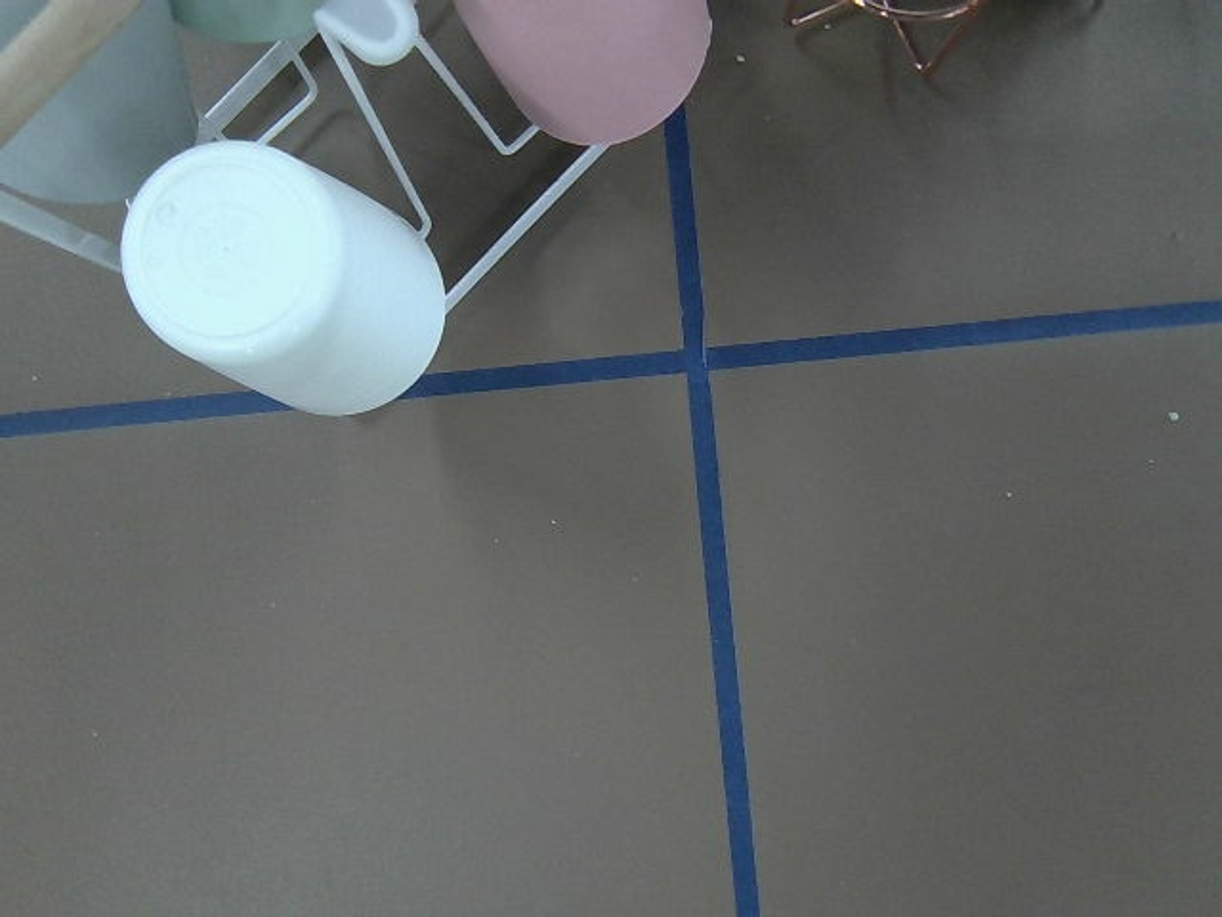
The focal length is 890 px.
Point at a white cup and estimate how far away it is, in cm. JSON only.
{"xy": [264, 268], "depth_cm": 22.5}
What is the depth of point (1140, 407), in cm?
37.0
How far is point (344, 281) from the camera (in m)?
0.233
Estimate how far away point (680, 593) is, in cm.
37.6
